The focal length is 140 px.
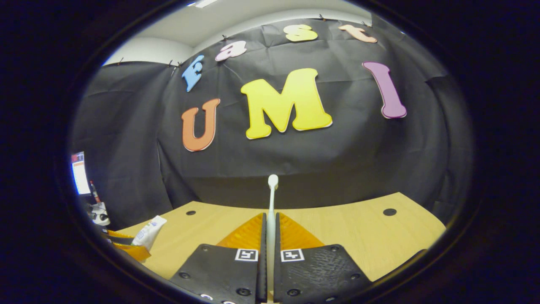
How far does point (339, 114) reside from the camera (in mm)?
429

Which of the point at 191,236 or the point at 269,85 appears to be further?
the point at 269,85

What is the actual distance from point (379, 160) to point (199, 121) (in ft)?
2.893

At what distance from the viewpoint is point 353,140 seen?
1.364 ft

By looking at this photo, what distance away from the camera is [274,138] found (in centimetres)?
52.3

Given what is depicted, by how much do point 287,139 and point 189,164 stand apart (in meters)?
0.563

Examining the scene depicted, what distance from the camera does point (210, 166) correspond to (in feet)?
2.019

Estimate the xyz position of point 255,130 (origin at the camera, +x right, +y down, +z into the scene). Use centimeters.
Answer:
(-6.7, -12.1, 54.8)

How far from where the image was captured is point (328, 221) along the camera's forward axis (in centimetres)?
37.6

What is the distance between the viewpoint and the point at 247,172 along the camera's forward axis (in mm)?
553

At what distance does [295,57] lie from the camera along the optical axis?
469 millimetres

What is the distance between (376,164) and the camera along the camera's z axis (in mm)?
395

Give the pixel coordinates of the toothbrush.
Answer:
[272,198]

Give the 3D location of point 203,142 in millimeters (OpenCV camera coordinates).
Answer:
(-359, -80, 638)

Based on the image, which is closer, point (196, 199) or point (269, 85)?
point (269, 85)

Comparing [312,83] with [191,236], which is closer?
[191,236]

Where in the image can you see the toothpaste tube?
(147,232)

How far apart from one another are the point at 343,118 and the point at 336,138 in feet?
0.302

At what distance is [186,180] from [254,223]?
74.8 cm
